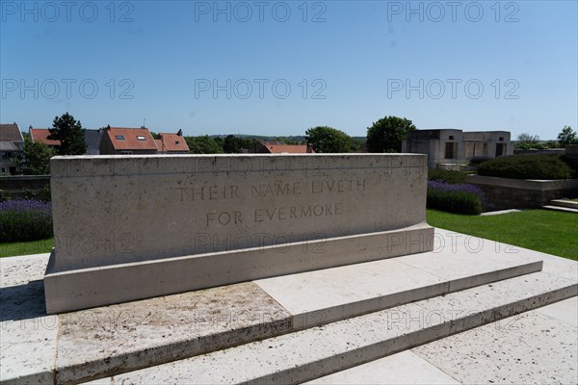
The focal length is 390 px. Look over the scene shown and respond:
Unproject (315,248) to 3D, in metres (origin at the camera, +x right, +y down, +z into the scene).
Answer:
(0.35, 0.74, 5.12)

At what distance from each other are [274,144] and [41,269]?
2721 inches

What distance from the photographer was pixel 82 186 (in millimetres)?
3834

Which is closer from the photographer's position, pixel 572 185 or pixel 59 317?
pixel 59 317

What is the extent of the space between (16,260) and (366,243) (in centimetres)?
498

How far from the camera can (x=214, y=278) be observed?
4465mm

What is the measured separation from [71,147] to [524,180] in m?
57.7

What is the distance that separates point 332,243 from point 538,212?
9.67 metres

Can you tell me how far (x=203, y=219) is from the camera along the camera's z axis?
4449mm

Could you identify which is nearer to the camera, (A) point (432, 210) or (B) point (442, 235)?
(B) point (442, 235)

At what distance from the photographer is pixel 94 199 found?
12.8ft

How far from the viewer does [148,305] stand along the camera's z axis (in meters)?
3.96

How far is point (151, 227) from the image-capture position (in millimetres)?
4191

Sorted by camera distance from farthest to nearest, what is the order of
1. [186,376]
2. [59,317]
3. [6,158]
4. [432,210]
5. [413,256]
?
[6,158]
[432,210]
[413,256]
[59,317]
[186,376]

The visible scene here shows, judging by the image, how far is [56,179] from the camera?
3721 mm

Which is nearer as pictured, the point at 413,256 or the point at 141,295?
the point at 141,295

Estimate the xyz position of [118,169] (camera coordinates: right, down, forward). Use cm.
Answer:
(-174, -23, 399)

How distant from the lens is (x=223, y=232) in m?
4.56

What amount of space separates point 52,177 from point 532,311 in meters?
5.63

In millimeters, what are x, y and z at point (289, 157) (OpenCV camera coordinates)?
(6, -438, 4855)

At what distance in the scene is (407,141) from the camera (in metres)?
27.9

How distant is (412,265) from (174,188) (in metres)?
3.35

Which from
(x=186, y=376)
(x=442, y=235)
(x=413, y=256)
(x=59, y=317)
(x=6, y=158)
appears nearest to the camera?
(x=186, y=376)
